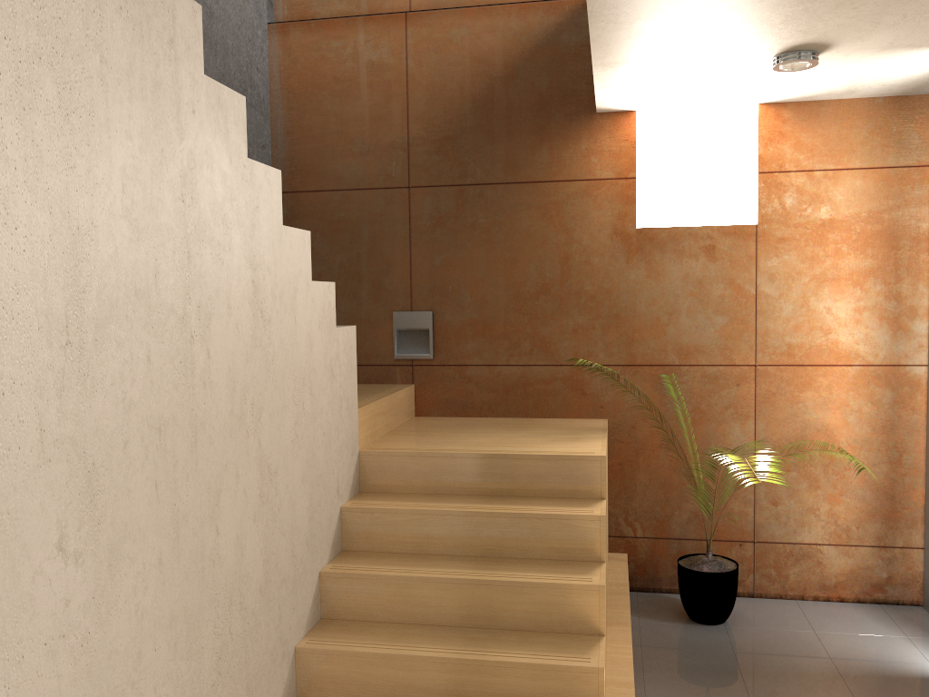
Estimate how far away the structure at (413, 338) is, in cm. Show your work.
Endpoints: (413, 311), (413, 359)
Physical span: about 26.5 cm
Apparent span = 359 - 311 = 48 px
Focal length: about 800 px
Distance from the camera = focal length * physical span / apparent span = 800 * 26.5 / 48 = 441.7 cm
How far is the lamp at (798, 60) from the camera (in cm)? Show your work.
Endpoints: (772, 63), (818, 58)
Physical span: about 18.6 cm
Apparent span = sqrt((818 - 772)^2 + (63 - 58)^2) = 46 px
Distance from the camera = focal length * physical span / apparent span = 800 * 18.6 / 46 = 323.5 cm
